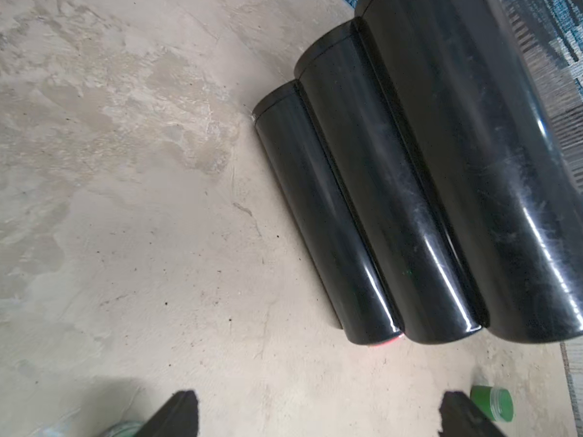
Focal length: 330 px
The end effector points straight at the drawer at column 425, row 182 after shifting 61mm right and 20mm up.
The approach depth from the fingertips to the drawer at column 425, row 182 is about 121mm.
